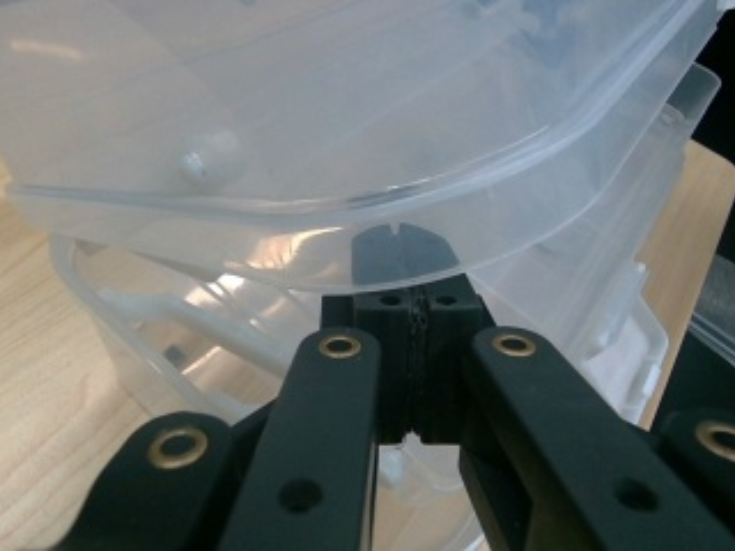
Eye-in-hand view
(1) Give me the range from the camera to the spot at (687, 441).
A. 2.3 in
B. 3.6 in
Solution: A
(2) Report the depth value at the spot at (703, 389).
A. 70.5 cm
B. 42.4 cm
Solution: B
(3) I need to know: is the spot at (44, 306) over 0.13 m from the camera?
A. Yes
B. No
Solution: A
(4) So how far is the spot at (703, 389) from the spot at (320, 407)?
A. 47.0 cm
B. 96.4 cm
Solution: A
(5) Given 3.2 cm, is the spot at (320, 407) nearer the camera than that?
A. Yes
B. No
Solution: B
